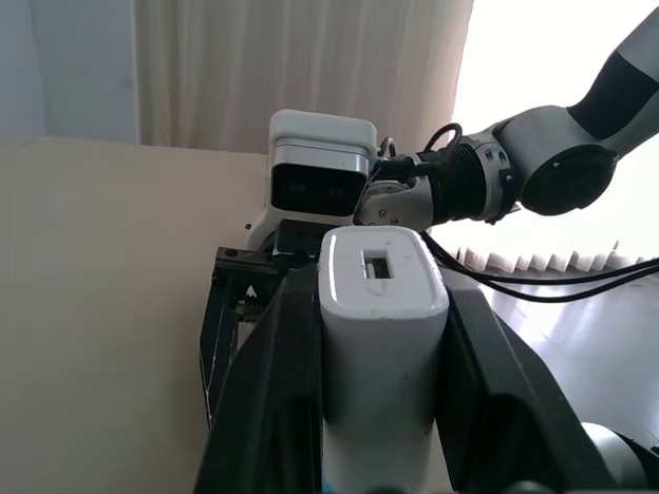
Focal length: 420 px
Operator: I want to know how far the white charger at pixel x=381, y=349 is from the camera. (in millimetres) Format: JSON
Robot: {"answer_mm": 70}
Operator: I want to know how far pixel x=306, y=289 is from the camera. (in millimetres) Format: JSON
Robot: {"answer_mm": 82}
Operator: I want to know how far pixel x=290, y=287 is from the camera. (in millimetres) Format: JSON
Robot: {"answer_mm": 83}
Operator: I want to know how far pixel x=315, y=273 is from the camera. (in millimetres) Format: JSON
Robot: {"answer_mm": 92}
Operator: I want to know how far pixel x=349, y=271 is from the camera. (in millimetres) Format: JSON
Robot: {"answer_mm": 79}
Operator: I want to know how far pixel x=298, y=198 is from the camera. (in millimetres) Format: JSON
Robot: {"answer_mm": 191}
